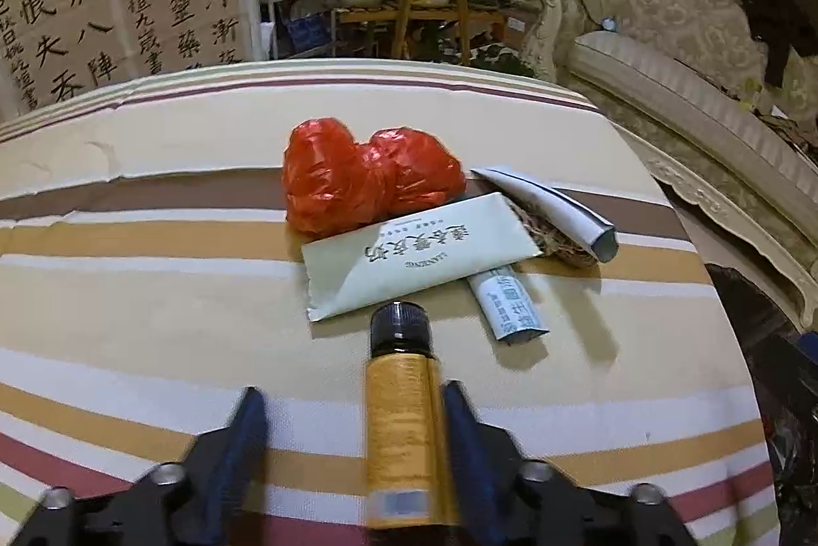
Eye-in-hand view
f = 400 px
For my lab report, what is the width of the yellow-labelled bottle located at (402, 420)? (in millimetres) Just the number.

22

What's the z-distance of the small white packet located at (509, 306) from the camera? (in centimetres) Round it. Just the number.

13

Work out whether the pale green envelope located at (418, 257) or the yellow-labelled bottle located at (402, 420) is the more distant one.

pale green envelope

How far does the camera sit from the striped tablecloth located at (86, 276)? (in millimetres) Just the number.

158

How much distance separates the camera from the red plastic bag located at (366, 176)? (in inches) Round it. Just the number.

6

